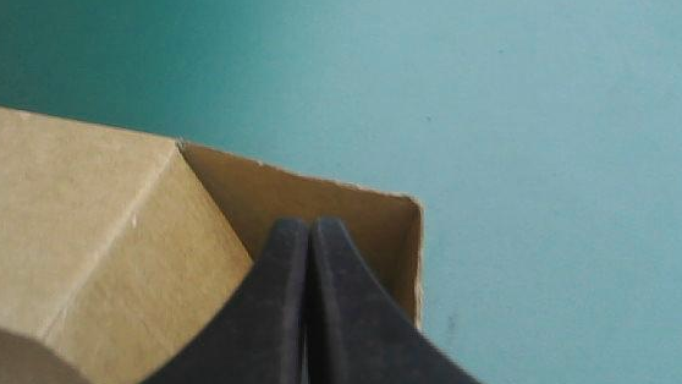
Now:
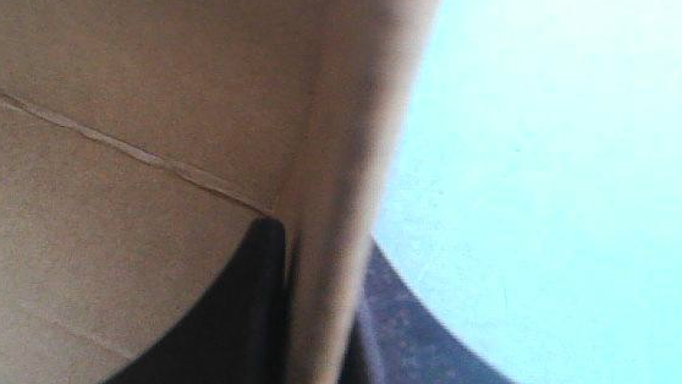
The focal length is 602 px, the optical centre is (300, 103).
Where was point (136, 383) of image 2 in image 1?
on the gripper
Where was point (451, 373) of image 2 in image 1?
on the gripper
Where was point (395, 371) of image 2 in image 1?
on the gripper
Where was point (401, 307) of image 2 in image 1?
on the gripper
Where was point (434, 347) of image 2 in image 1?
on the gripper
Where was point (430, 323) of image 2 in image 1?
on the gripper
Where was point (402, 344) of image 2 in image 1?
on the gripper
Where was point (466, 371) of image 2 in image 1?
on the gripper
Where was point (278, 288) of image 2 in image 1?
on the gripper
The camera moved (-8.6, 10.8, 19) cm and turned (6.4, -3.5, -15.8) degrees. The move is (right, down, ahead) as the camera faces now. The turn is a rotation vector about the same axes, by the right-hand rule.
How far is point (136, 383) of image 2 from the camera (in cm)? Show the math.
In image 1: it moves with the camera, so can't triangulate
Depth by eye ≈ 6.6 cm
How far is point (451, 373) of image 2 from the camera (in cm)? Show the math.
In image 1: it moves with the camera, so can't triangulate
Depth by eye ≈ 7.0 cm
